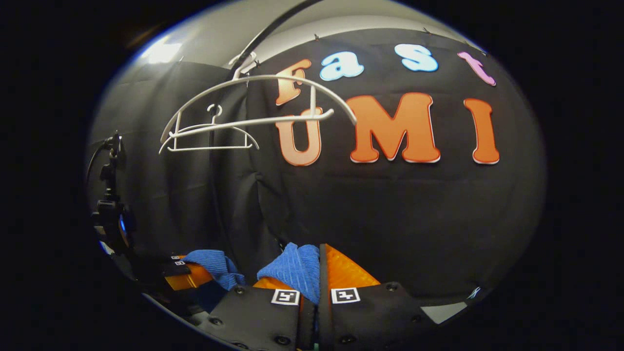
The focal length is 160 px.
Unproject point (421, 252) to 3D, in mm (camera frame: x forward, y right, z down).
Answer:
(480, 461, 357)

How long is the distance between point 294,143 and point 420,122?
60.0cm

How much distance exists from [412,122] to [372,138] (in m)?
0.18

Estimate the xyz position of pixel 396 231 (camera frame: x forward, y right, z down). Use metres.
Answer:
(0.550, 0.343, 0.245)

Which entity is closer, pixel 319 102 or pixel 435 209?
pixel 435 209

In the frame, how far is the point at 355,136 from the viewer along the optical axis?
59.9 cm

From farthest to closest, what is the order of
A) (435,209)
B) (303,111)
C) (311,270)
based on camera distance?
(303,111) > (435,209) > (311,270)

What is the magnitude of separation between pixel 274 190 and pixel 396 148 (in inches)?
28.72

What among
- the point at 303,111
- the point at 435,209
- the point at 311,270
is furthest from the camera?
the point at 303,111

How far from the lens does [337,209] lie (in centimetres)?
70.1

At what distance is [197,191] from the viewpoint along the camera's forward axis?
0.69m

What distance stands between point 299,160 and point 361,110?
0.41 metres

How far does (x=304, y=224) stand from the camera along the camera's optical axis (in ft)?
2.75

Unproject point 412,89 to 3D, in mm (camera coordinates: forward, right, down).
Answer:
(434, 394, -405)

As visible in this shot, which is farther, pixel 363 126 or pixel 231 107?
pixel 231 107

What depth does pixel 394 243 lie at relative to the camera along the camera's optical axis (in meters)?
0.55

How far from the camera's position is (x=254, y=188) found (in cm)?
97.7

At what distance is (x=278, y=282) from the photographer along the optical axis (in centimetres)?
8.1

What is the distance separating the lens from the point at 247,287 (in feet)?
0.21

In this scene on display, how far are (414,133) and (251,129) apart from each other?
90.5cm

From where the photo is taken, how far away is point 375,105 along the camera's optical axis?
52.6 centimetres

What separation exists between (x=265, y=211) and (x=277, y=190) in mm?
204
